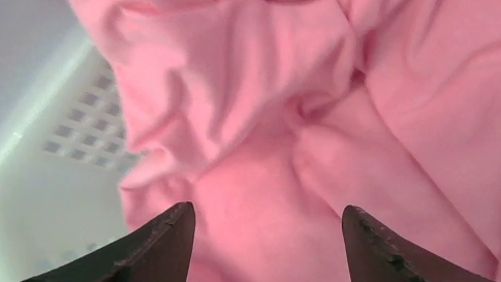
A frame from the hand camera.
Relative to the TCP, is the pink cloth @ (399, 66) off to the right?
Yes
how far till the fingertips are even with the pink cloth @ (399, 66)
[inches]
Only counting the approach direction, the pink cloth @ (399, 66) is forward of the fingertip plane by 3.0in.
